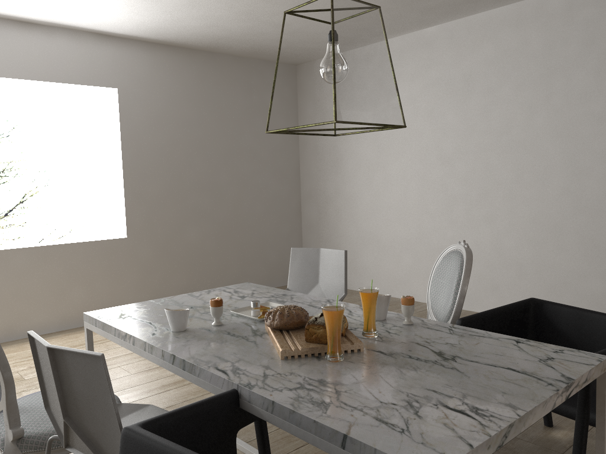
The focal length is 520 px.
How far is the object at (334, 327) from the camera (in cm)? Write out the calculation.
Edges: (337, 300), (337, 361)
Physical span ≈ 18.0 cm
Apparent span = 361 - 300 = 61 px
Distance from the camera = focal length * physical span / apparent span = 520 * 18.0 / 61 = 153.4 cm
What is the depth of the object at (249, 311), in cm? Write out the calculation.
Edges: (237, 315), (282, 304)
Physical span ≈ 18.9 cm
Apparent span = sqrt((282 - 237)^2 + (315 - 304)^2) = 46 px
Distance from the camera = focal length * physical span / apparent span = 520 * 18.9 / 46 = 213.7 cm
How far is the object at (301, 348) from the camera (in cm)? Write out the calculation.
Edges: (272, 342), (363, 345)
Physical span ≈ 30.7 cm
Apparent span = sqrt((363 - 272)^2 + (345 - 342)^2) = 91 px
Distance from the camera = focal length * physical span / apparent span = 520 * 30.7 / 91 = 175.4 cm
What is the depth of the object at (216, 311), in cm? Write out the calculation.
Edges: (216, 297), (217, 325)
Physical span ≈ 10.8 cm
Apparent span = sqrt((217 - 216)^2 + (325 - 297)^2) = 28 px
Distance from the camera = focal length * physical span / apparent span = 520 * 10.8 / 28 = 200.6 cm
